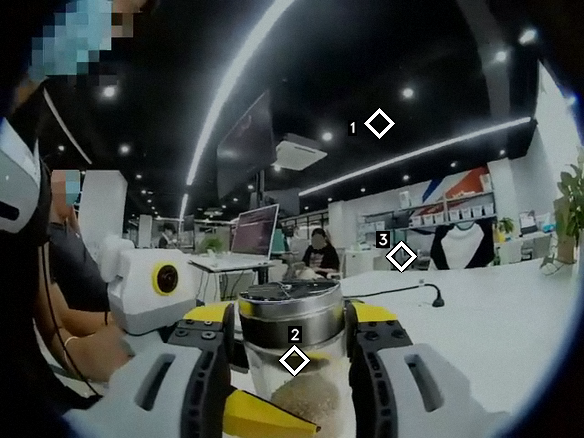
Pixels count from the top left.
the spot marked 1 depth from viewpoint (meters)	2.83
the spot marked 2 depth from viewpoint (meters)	0.07
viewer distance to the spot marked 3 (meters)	3.98
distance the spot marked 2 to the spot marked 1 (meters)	3.63
